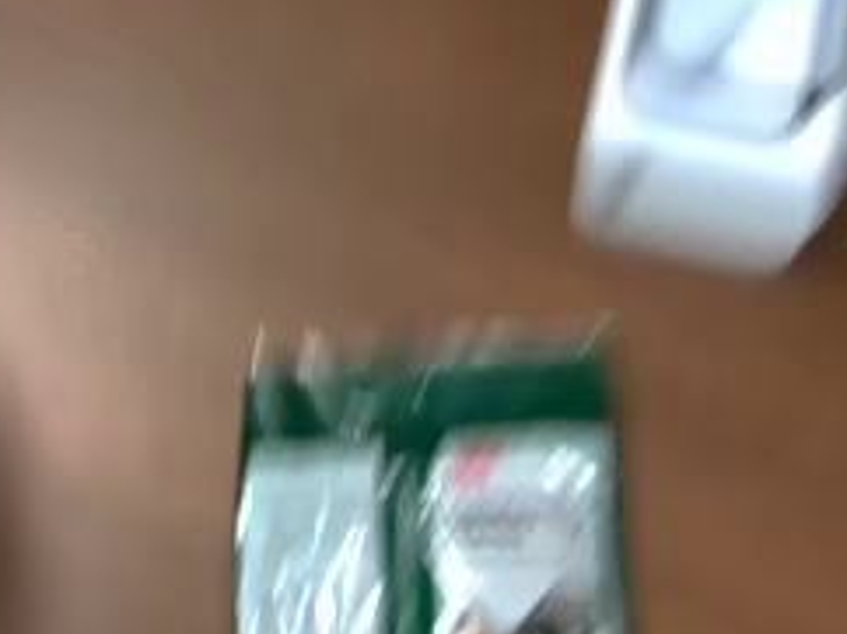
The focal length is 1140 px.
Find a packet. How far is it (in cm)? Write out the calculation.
Position in the image: (435, 611)
Endpoints: (239, 553), (621, 553)
Apparent size = 621 - 239 = 382 px
True size ≈ 13.3 cm
Distance = focal length * true size / apparent size = 1140 * 13.3 / 382 = 39.7 cm
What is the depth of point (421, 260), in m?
0.45
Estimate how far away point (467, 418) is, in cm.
41.9
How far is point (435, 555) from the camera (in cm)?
39.5
